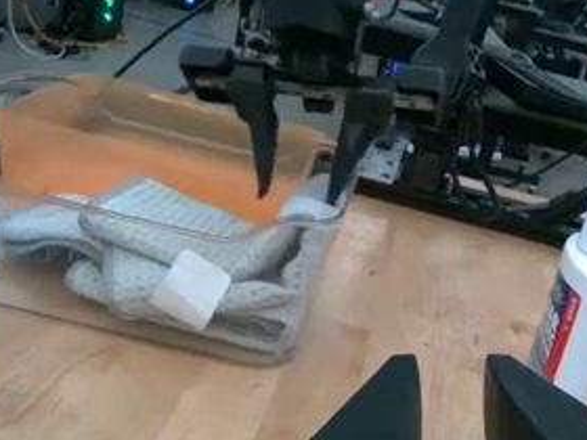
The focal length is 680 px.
What's the distance from my viewpoint to the spot at column 105, row 51 in cm? Leave out the unit. -> 447.5
Let me know the depth of the spot at column 160, row 420. Answer in cm. Leave out the unit. -> 36.9
Tell me the distance from the camera to the spot at column 384, row 187. Answer in cm. Leave out the unit. -> 74.7
For the spot at column 15, row 32 and the spot at column 367, row 130, how much farther from the camera is the first in cm? Leave out the unit. -> 397.8
Depth estimate for the spot at column 342, row 49, please. Answer in cm. Leave out the unit. -> 46.2
Depth to the spot at column 541, row 286, please. Answer in cm. Leave out the unit. -> 62.1
